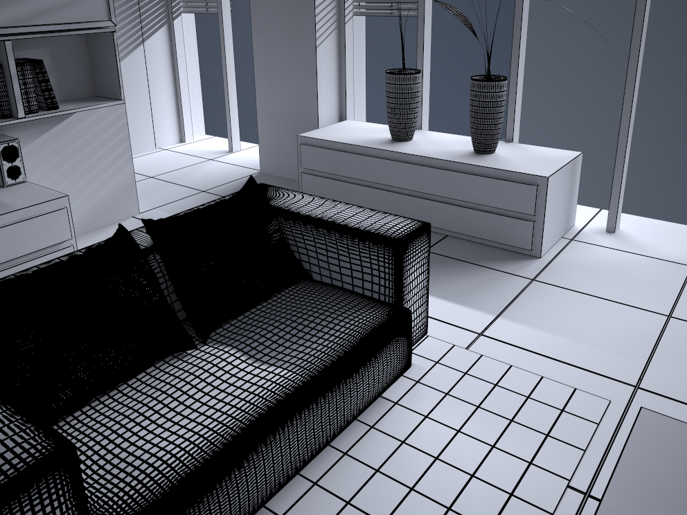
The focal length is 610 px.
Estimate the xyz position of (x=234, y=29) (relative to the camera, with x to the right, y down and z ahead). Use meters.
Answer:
(-1.83, -3.81, 9.87)

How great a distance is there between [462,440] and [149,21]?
4.50 m

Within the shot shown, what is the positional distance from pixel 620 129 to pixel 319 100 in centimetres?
194

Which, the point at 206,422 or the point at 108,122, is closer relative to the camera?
the point at 206,422

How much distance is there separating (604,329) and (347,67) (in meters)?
2.57

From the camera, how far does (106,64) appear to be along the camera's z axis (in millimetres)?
3281

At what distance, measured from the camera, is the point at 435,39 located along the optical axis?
1341 centimetres

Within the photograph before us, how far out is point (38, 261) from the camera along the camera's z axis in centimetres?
287

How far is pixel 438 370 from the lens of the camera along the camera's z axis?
2366 millimetres

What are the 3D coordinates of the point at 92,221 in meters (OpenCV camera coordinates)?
(-1.52, -0.22, 3.69)

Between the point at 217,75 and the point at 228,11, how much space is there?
17.3 feet

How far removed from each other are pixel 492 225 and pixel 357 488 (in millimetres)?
1858

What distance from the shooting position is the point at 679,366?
2371mm

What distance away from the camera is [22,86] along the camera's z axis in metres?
2.92

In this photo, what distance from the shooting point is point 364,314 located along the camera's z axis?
2.14m

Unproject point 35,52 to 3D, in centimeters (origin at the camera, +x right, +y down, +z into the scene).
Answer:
(-163, -108, 313)

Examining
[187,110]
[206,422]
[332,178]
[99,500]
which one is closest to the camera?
[99,500]

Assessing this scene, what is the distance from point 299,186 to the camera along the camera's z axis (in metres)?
4.12

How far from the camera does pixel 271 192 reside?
260cm

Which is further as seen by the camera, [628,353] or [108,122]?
[108,122]

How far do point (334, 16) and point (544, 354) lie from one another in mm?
2747

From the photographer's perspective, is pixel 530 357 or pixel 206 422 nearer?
pixel 206 422

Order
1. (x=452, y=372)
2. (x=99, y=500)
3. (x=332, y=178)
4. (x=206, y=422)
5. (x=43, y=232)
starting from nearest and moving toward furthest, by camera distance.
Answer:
1. (x=99, y=500)
2. (x=206, y=422)
3. (x=452, y=372)
4. (x=43, y=232)
5. (x=332, y=178)
